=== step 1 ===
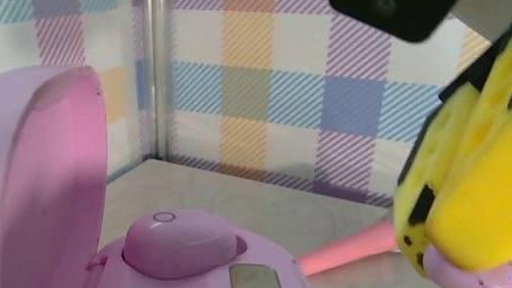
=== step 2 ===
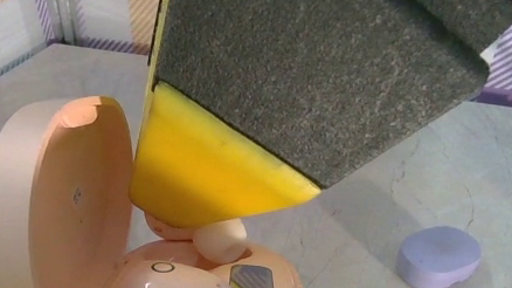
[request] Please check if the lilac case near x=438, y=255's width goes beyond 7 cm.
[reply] no
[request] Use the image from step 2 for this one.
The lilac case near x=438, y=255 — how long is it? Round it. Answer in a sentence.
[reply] It comes to about 6 cm.
